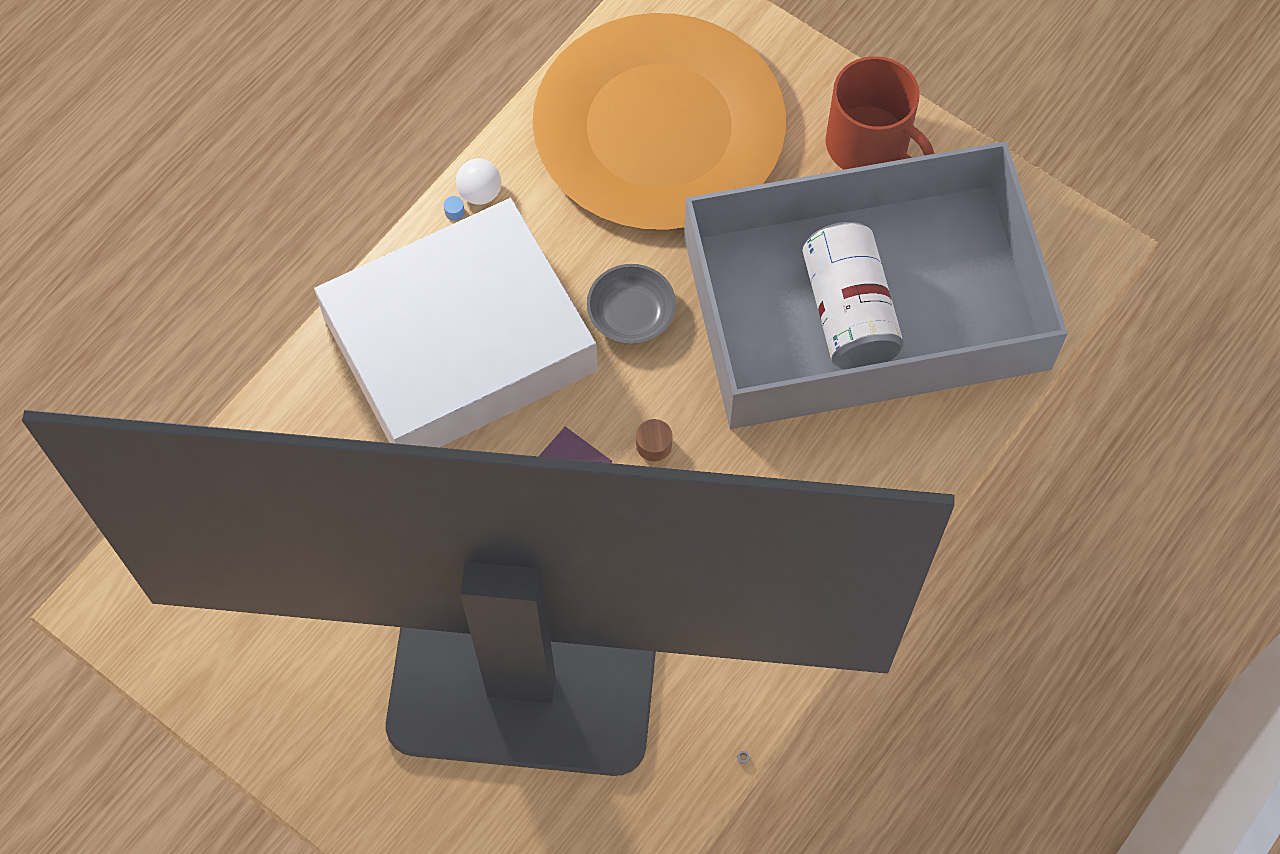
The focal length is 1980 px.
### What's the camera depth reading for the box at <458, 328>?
1.75 meters

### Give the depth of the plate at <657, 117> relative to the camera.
1.90 meters

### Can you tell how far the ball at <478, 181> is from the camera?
1.84 meters

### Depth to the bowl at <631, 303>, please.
1.82 meters

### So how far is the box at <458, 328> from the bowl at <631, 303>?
0.17 meters

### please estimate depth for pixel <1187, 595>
2.59 meters

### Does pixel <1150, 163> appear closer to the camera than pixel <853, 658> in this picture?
No

